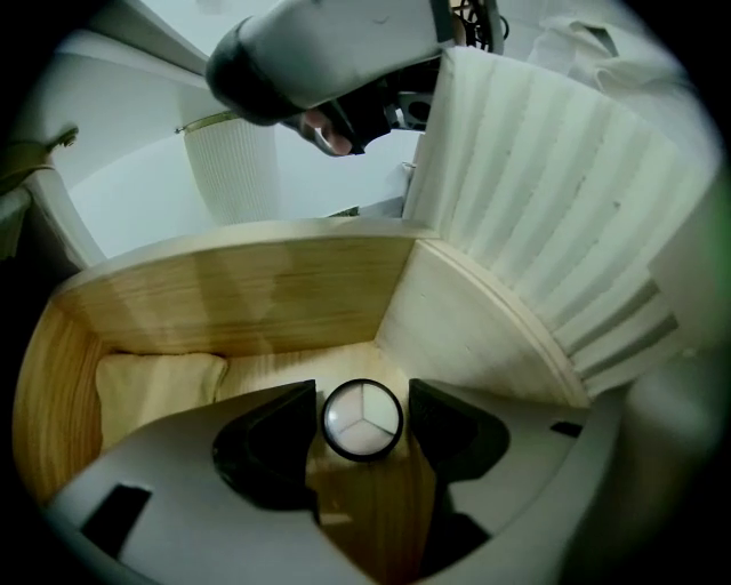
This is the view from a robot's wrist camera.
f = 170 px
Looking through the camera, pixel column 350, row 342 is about 0.120 m away.
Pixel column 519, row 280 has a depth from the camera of 0.049 m.
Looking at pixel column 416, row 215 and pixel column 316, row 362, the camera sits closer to pixel column 416, row 215.
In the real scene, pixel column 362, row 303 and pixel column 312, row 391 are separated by 0.056 m, point to point.
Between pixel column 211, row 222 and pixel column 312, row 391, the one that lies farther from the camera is pixel column 211, row 222.
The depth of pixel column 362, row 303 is 0.090 m.
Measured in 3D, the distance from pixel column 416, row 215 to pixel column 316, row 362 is 0.109 m.
